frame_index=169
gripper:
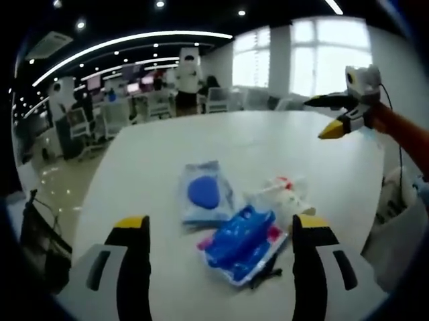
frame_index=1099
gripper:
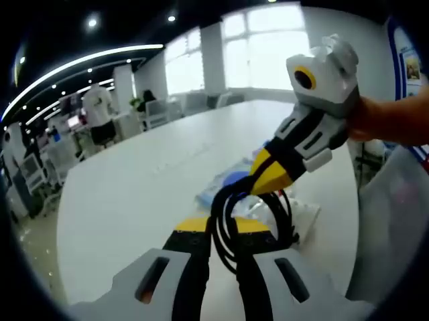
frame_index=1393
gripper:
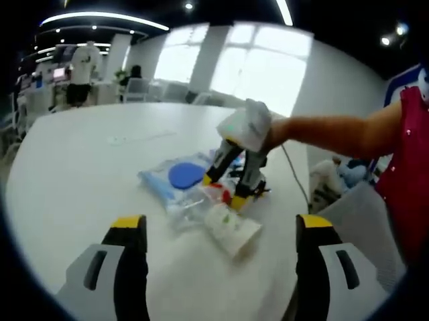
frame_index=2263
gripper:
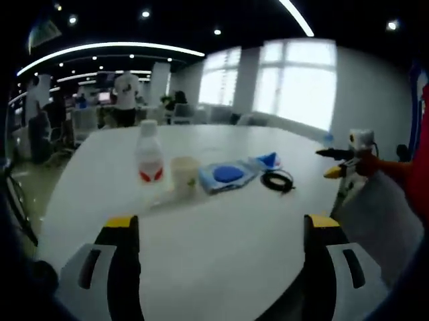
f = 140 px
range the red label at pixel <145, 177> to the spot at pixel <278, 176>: 0.43 meters
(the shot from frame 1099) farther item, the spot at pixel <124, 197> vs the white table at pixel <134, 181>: the white table at pixel <134, 181>
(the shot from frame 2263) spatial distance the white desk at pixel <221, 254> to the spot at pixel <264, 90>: 3.17 meters
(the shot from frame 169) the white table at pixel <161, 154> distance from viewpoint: 0.51 meters
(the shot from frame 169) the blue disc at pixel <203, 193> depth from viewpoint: 0.34 meters
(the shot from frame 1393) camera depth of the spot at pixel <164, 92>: 2.20 meters
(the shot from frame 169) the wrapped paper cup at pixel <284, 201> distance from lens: 0.26 meters
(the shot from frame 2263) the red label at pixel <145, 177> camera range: 0.24 meters
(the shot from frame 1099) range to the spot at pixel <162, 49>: 3.50 meters
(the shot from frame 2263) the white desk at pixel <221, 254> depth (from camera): 0.19 meters
